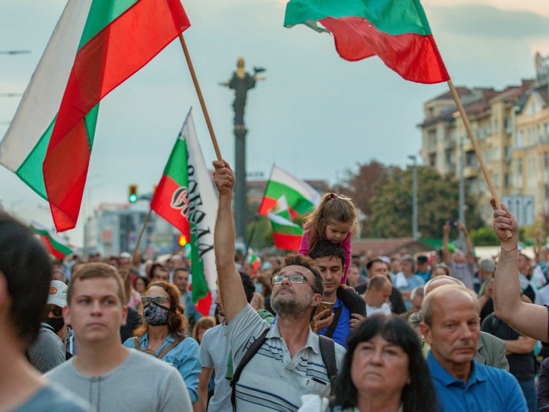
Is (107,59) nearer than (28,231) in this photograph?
No

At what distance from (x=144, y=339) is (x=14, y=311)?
18.7ft

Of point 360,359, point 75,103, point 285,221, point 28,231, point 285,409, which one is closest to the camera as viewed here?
point 28,231

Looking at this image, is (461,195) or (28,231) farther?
(461,195)

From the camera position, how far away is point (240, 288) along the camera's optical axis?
6.02 meters

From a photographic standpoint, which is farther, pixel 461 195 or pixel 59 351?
pixel 461 195

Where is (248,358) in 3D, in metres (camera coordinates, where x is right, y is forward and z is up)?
(-0.14, 5.80, -0.80)

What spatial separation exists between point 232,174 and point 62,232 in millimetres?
1482

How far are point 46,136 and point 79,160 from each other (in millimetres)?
260

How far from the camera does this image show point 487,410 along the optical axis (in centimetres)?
463

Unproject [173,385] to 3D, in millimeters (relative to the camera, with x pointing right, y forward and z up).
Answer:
(-386, 4277, -688)

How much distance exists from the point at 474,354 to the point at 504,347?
7.81 ft

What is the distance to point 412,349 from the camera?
4.27 m

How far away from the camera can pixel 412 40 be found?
7.81 metres

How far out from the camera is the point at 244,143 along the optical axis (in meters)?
31.8

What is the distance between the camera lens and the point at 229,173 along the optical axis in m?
6.08

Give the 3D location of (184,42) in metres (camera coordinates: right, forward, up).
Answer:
(-0.58, 7.15, 1.05)

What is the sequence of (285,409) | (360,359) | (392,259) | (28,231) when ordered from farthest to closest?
1. (392,259)
2. (285,409)
3. (360,359)
4. (28,231)

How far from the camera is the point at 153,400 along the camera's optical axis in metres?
4.24

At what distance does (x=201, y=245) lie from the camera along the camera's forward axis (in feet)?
41.7

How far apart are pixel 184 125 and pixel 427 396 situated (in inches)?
383

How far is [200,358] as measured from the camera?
737 centimetres

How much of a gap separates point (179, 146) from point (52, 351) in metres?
7.44
